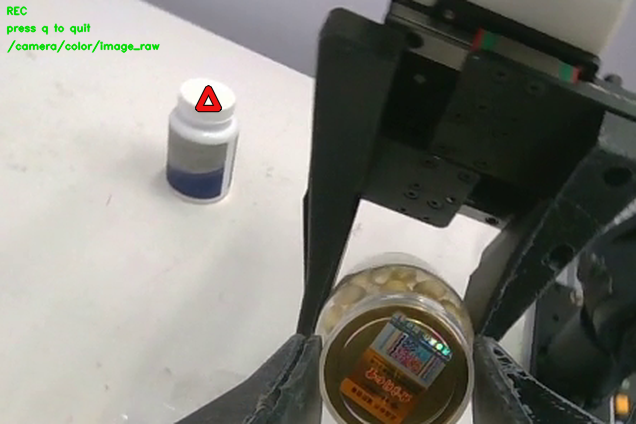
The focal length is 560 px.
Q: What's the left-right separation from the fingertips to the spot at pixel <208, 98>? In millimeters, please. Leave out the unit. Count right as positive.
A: -140
